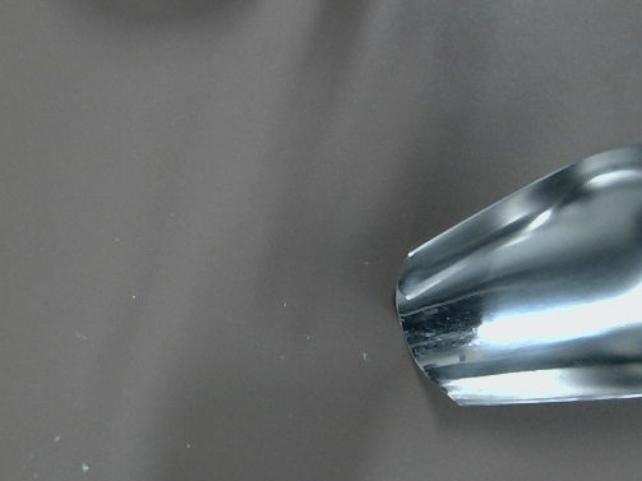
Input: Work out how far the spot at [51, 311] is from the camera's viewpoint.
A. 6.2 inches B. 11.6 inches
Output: B
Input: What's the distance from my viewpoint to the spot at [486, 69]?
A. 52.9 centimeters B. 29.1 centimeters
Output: B
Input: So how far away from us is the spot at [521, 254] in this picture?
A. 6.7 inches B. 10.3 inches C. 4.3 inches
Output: B
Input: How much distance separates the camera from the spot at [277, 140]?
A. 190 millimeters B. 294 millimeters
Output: B
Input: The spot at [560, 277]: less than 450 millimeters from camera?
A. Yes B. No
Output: A
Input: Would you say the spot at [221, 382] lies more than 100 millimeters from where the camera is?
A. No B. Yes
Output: B
